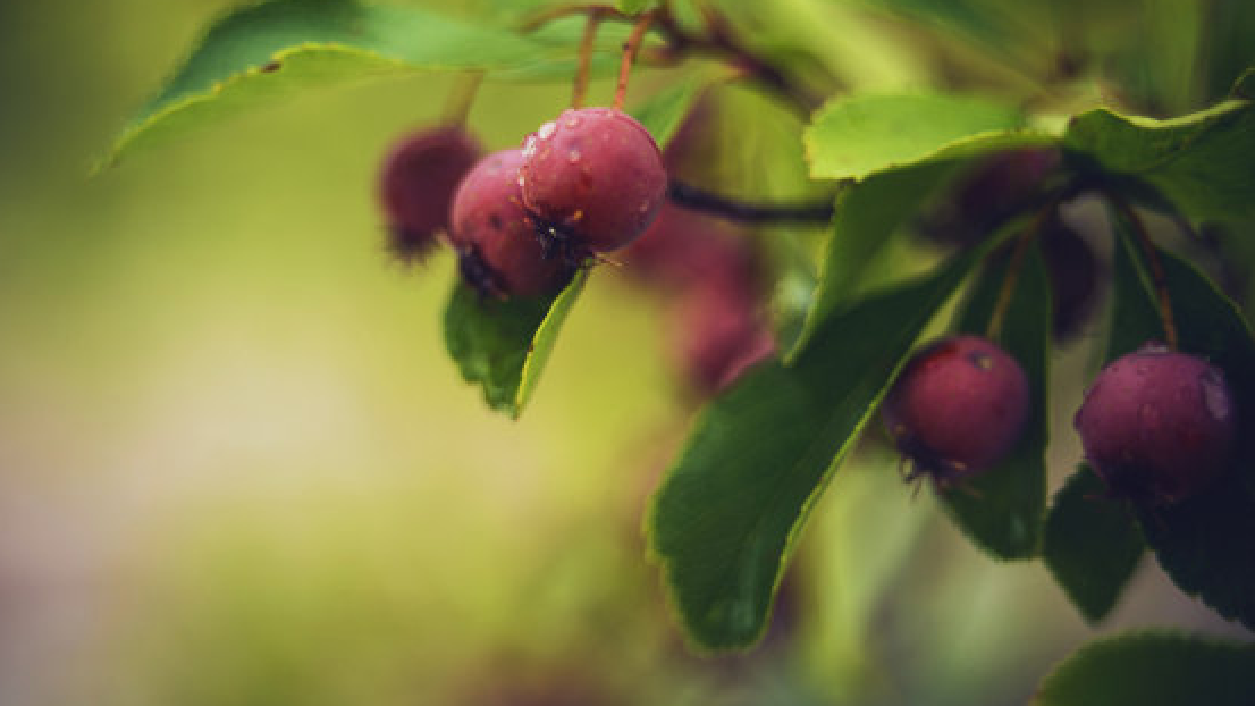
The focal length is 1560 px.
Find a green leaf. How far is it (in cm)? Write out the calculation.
Position in the image: (314, 55)
Edges: (128, 123), (545, 51)
Apparent size = √((545 - 128)² + (123 - 51)²) = 423 px
True size ≈ 3.9 cm
Depth = focal length × true size / apparent size = 1560 × 3.9 / 423 = 14.4 cm
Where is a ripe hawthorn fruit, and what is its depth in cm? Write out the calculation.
Position in the image: (1158, 425)
Edges: (1088, 461), (1228, 387)
Apparent size = √((1228 - 1088)² + (461 - 387)²) = 158 px
True size ≈ 1.3 cm
Depth = focal length × true size / apparent size = 1560 × 1.3 / 158 = 12.8 cm
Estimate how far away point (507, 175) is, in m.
0.137
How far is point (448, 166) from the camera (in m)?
0.161
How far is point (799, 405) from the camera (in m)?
0.142
